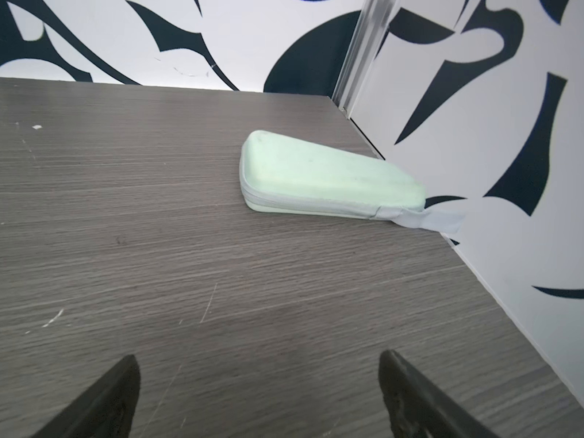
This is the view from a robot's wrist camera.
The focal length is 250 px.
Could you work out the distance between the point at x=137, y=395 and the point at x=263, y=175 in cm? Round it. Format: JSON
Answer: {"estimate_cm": 15}
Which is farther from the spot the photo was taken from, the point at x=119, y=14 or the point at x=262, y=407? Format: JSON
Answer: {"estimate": "point at x=119, y=14"}
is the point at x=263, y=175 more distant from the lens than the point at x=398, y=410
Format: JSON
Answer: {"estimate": true}
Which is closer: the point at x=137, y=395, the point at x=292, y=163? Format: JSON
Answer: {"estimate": "point at x=137, y=395"}
